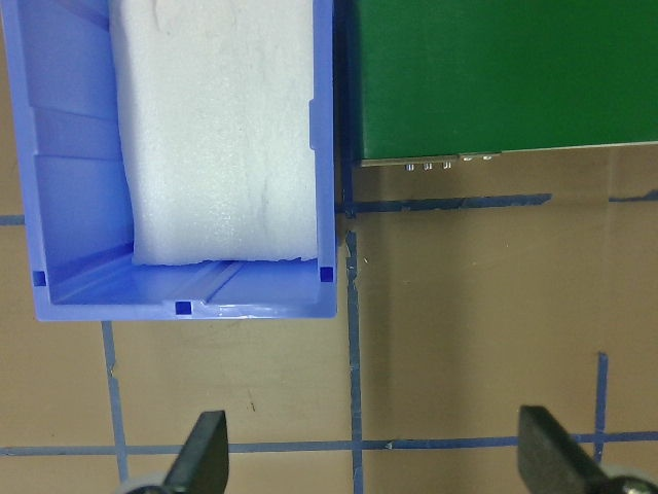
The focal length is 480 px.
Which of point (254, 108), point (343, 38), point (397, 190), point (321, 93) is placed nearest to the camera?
point (321, 93)

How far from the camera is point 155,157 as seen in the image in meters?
0.402

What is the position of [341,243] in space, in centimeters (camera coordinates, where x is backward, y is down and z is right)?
(-44.5, -0.5, 0.9)

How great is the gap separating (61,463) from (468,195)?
488 millimetres

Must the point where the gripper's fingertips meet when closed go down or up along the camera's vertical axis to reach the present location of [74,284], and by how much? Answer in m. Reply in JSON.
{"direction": "up", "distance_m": 0.032}

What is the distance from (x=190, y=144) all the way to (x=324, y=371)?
244mm

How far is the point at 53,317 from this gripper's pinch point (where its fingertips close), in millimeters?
252

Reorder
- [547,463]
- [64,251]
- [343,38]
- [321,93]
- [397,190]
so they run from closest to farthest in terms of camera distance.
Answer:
[547,463] < [321,93] < [64,251] < [343,38] < [397,190]

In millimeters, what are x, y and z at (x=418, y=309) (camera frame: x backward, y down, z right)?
(-454, 57, 83)

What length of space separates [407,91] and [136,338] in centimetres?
33.9

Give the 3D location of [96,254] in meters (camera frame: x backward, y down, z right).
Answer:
(-0.369, 0.004, -0.182)

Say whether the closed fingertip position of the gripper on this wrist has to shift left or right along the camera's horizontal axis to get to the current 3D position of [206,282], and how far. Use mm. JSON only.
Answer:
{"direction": "left", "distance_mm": 107}

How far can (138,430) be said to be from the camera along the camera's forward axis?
480 millimetres

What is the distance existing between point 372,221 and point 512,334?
173 millimetres

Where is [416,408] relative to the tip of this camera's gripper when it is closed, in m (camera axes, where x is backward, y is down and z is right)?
(-0.310, 0.099, 0.071)

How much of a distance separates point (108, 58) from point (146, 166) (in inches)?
3.61

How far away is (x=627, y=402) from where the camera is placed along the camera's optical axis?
0.466m

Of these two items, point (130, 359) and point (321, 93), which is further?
point (130, 359)

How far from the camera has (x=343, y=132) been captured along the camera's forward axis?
41.5 cm

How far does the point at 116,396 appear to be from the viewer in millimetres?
475

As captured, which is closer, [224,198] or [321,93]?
[321,93]

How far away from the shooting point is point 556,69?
346 millimetres

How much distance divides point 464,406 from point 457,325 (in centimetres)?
8.3

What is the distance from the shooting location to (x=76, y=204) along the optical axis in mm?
345

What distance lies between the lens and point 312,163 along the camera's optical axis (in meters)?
0.402

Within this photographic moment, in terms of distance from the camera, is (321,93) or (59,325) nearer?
(321,93)

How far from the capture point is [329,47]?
286 mm
